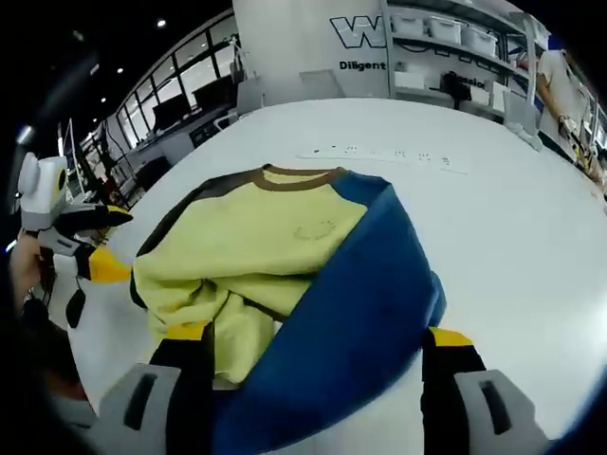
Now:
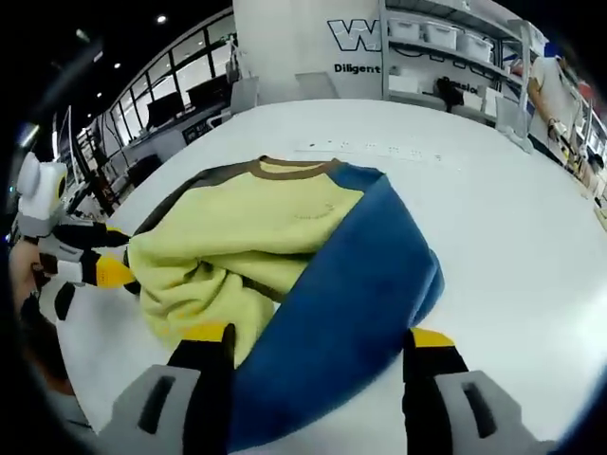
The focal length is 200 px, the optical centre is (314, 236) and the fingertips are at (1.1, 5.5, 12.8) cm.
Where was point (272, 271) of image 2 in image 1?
[274, 293]
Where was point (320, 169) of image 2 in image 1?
[324, 178]
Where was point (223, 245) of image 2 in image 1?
[225, 265]
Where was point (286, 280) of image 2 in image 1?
[288, 302]
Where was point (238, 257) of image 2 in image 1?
[240, 278]
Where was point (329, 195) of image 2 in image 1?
[332, 209]
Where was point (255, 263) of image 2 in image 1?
[257, 284]
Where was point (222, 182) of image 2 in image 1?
[225, 193]
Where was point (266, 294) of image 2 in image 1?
[269, 313]
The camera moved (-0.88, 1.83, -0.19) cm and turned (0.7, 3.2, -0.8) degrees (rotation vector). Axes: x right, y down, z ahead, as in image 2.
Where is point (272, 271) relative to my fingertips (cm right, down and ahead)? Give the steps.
Match in image 1: (274, 293)
Lens distortion: small
Without the rotation = (274, 293) rotated by (-0.7, -3.2, 0.8) degrees = (261, 296)
Shift in y = 296 - 271 = 25 px
Pixels from centre = 296 - 236 = 60 px
Depth = (focal length · move down - pixels from centre · move ahead) / shift = (200 · 1.83 - 60 · (-0.19)) / 25 = (366 - (-11.4)) / 25 = 377.4 / 25 = 15.1 cm
Right of the camera = (x - centre x) · depth / focal length = (272 - 314) · 15.1 / 200 = -3.2 cm
Down from the camera = (y - centre y) · depth / focal length = (271 - 236) · 15.1 / 200 = 2.6 cm
From the fingertips = (right, down, depth) - fingertips = (-3.2, 2.6, 15.1) - (1.1, 5.5, 12.8) = (-4.3, -2.9, 2.3) cm
Between the fingers? no
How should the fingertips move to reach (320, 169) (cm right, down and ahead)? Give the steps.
Match in image 1: (324, 178)
Lens distortion: too large to triangulate
Depth ≈ 26.4 cm
Right of the camera ≈ 0.8 cm
Down from the camera ≈ -9.3 cm
From the fingertips = (right, down, depth) - fingertips = (0.8, -9.3, 26.4) - (1.1, 5.5, 12.8) = (-0.3, -14.8, 13.6) cm
Between the fingers? no
